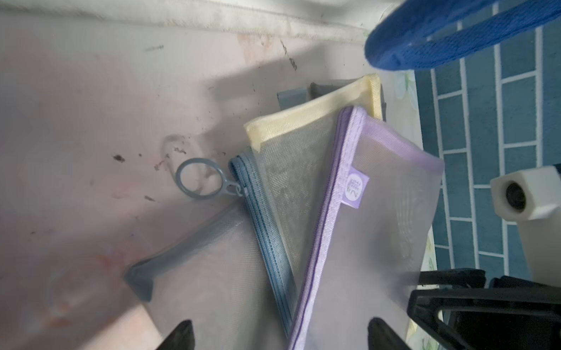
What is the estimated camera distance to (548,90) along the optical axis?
0.340m

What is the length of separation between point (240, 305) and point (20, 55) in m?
0.141

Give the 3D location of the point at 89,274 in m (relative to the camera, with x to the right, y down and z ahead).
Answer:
(-0.076, 0.037, 0.094)

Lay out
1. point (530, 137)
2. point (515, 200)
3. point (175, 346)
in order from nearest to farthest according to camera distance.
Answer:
point (175, 346)
point (515, 200)
point (530, 137)

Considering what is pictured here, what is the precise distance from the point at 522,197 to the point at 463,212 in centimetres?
37.2

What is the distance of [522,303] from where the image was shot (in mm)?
139

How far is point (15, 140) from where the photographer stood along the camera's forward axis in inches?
3.30

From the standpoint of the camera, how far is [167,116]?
0.117 metres

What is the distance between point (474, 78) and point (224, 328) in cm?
48.7

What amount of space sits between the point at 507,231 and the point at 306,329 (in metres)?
0.482

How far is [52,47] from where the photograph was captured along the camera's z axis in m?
0.092

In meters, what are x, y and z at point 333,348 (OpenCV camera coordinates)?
(0.036, 0.109, 0.153)

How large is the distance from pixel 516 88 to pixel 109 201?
51.6 cm

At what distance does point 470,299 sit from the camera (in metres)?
0.163

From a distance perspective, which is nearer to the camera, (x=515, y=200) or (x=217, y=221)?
(x=217, y=221)

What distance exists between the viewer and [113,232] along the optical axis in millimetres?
100

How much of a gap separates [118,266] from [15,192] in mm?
43

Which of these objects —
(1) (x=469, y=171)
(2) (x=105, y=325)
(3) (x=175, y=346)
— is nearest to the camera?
(3) (x=175, y=346)

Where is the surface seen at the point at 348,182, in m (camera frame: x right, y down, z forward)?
(0.047, 0.006, 0.163)

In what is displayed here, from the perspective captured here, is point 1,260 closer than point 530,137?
Yes

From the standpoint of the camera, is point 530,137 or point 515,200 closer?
point 515,200

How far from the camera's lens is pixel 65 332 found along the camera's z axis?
0.088m

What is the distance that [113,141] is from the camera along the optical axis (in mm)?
102
